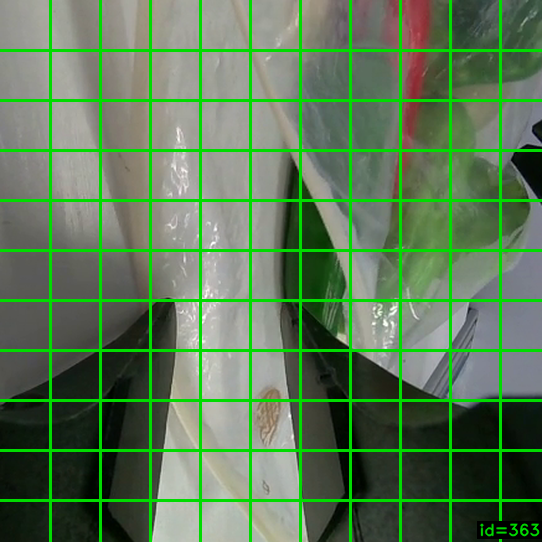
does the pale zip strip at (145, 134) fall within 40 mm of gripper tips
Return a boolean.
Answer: False
